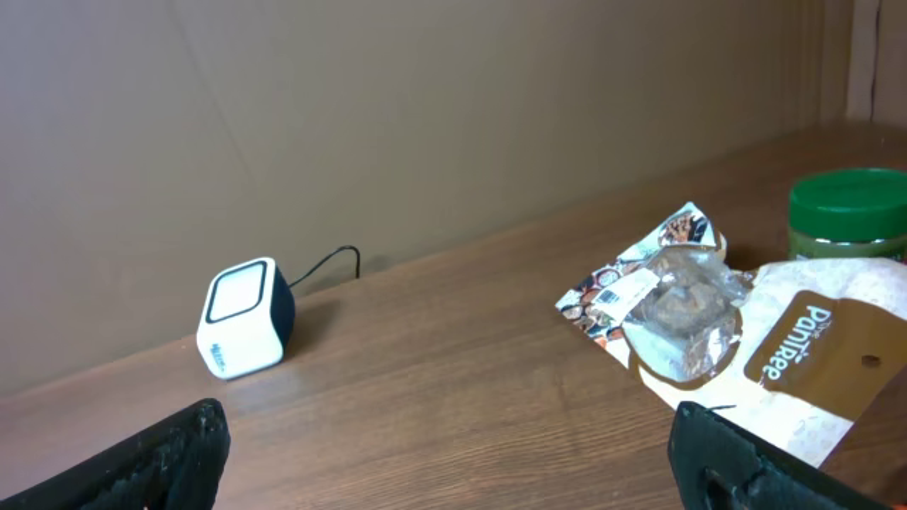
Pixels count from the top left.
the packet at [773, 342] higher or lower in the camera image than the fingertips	higher
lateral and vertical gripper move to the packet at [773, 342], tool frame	right 7.8 in and down 3.7 in
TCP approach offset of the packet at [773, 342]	6.4 in
